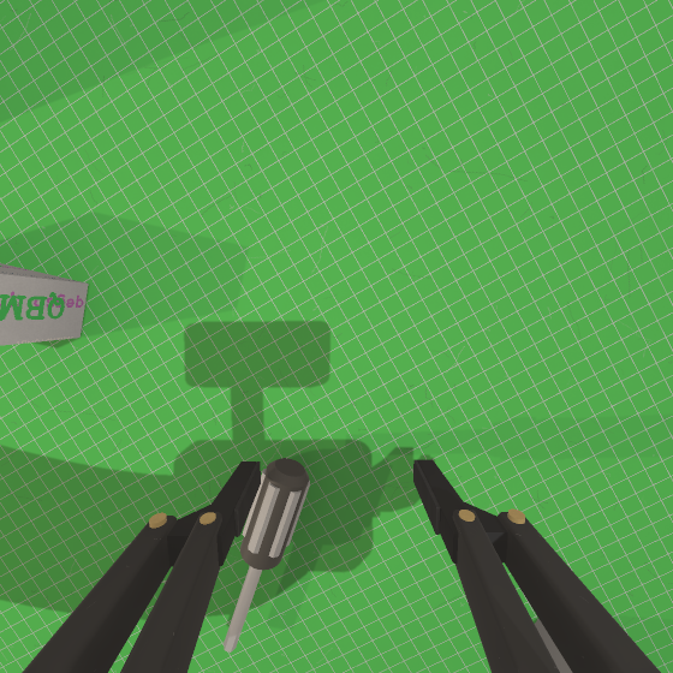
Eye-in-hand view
Operator: Find out if the screwdriver located at <268, 531> is farther than 11 in from the camera
Write 1 for yes and 0 for no.
Robot: 0
Operator: how far away is the surface at <289, 578> from the camera in this shot
Report lengths in inches. Tell me briefly.
Robot: 6.2 in from the camera.
Operator: How far is the surface at <81, 224> from where the picture was taken, in inches? Tell me briefly.
Robot: Approximately 5.7 in.
Operator: Estimate how far from the lens the surface at <466, 284> is. Report lengths in inches. Tell me briefly.
Robot: Somewhere near 5.6 in.
Operator: Which is closer to the camera if you compare the surface at <339, 647> and the surface at <621, 233>? Answer in a sentence.
Robot: That would be the surface at <621, 233>.
Operator: What's the range from the camera to the surface at <37, 374>, in inches? Tell me briefly.
Robot: Depth: 6.0 in.
Operator: The surface at <621, 233> to the screwdriver located at <268, 531>, how far, in inches? Tell me briefly.
Robot: Roughly 8.1 in in a straight line.
Operator: Distance of the surface at <81, 224> relative to the surface at <289, 578>, in inches? Tell me briefly.
Robot: Around 7.9 in, point to point.
